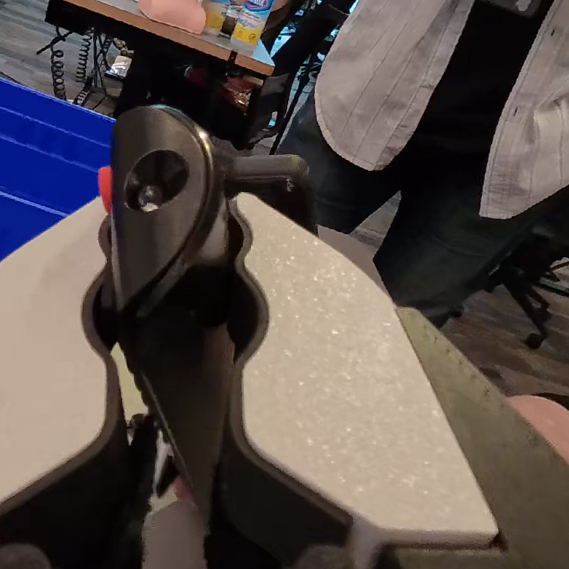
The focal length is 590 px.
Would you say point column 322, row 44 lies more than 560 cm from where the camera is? nope
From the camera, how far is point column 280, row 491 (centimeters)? approximately 7.0 cm
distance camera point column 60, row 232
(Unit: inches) approximately 4.1 in
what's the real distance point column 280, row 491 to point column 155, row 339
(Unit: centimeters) approximately 4.3 cm
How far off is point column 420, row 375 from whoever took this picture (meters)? approximately 0.087 m
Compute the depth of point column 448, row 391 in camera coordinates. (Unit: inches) approximately 3.3 in
